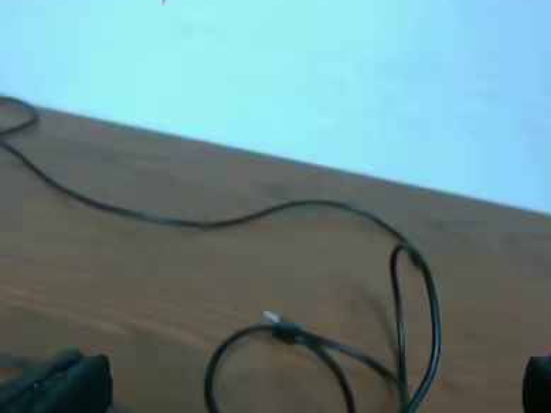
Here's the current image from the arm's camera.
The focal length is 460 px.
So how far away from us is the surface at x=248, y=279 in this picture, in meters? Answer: 0.397 m
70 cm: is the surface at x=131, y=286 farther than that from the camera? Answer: no
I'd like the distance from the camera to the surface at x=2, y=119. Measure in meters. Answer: 0.590 m
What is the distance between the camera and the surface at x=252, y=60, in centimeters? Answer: 57.7 cm
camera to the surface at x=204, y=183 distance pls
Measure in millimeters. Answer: 531 mm
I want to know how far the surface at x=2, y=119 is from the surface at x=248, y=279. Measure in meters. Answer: 0.399 m
